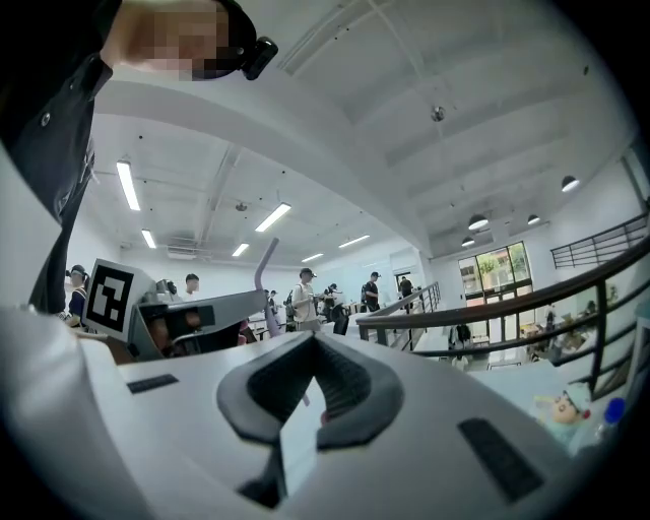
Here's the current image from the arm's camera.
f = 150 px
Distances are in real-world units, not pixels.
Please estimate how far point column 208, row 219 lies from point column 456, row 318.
4.76 metres
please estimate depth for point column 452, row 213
4.60 metres
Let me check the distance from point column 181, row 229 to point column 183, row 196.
1.65 metres
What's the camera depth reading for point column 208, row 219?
3.46 metres
